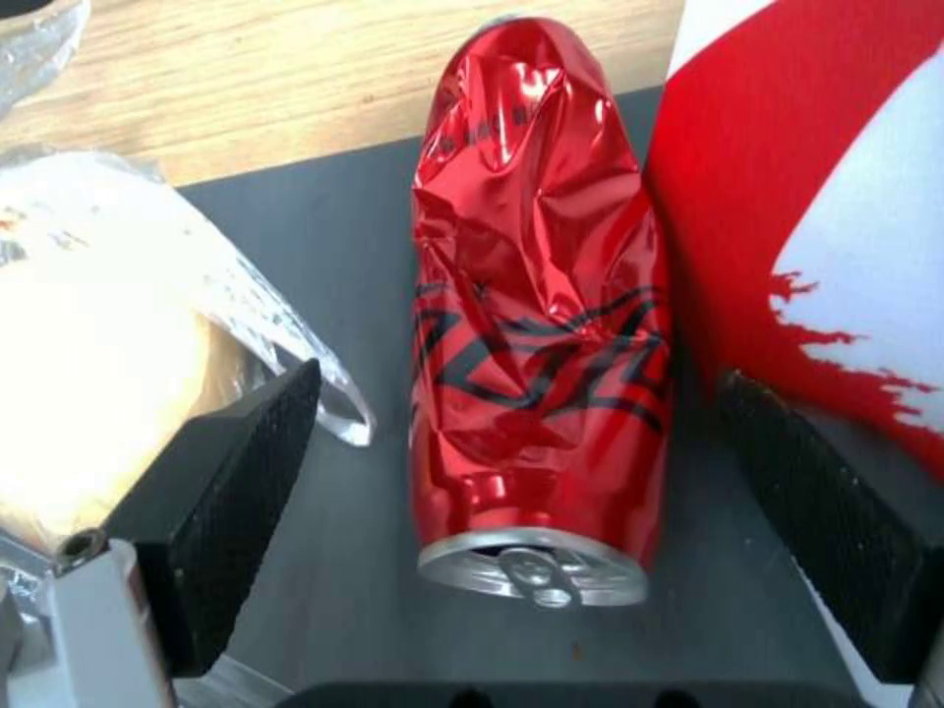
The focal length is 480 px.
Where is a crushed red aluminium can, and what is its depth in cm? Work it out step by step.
Position in the image: (542, 321)
Endpoints: (414, 311), (670, 313)
Size in the image = sqrt((670 - 414)^2 + (313 - 311)^2) = 256 px
Physical size ≈ 6.7 cm
Distance from the camera = focal length * physical size / size in the image = 480 * 6.7 / 256 = 12.6 cm
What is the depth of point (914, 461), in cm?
8.0
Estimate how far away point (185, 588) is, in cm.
7.1
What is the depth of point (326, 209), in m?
0.201
